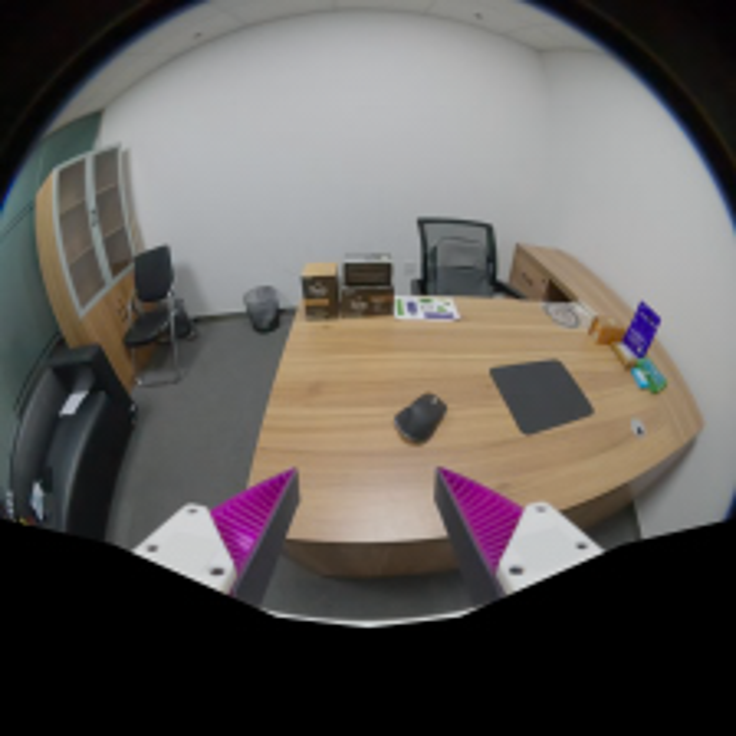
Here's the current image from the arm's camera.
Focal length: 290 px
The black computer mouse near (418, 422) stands 5 cm high.
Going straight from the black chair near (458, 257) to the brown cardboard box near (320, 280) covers 78 cm.
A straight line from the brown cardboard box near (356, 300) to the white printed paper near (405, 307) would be 17 cm long.
